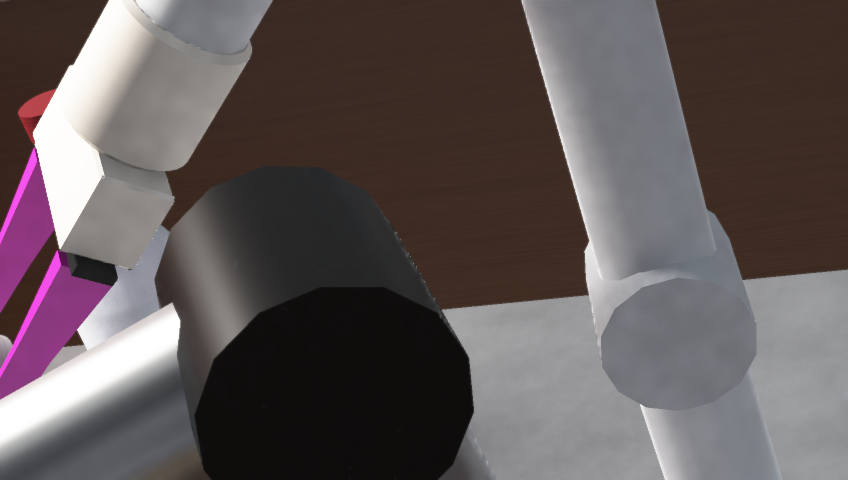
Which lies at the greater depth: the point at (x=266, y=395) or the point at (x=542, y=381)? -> point at (x=542, y=381)
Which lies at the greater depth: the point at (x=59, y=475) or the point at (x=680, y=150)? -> point at (x=680, y=150)
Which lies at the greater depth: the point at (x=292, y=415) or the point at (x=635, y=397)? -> point at (x=635, y=397)
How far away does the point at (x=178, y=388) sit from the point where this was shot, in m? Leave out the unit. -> 0.507
